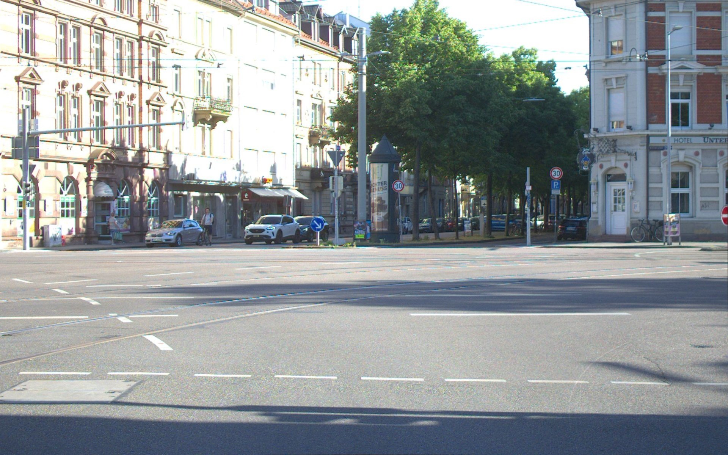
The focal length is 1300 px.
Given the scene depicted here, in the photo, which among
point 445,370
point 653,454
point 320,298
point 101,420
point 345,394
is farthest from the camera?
point 320,298

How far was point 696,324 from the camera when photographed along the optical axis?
16.0 metres

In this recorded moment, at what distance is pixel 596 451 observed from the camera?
318 inches

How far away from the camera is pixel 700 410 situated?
9.57 meters

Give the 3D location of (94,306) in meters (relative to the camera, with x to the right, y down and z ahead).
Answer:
(-3.68, 1.15, 17.94)

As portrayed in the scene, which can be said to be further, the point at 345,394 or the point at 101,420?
the point at 345,394

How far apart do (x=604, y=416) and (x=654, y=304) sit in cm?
996

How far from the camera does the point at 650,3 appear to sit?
189 feet

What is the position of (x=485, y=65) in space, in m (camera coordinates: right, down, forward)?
(6.57, -8.30, 68.95)

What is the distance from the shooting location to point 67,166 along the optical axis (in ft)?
210

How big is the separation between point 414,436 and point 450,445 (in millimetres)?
315

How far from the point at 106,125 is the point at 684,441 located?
170 feet

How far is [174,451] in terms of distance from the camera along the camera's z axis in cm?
783

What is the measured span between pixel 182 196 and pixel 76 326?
62216 millimetres

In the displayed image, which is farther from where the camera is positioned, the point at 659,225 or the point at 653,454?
the point at 659,225

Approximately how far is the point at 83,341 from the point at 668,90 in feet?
156

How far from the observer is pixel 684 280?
24058 mm

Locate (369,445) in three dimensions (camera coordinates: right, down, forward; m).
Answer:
(0.05, 1.37, 8.08)

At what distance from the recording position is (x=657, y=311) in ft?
58.1

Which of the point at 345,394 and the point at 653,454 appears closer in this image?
the point at 653,454

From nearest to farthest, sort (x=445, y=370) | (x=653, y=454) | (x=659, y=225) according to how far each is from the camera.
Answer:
(x=653, y=454) → (x=445, y=370) → (x=659, y=225)

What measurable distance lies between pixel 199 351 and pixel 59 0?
177 ft

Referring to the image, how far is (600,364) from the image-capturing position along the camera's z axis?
12217 millimetres
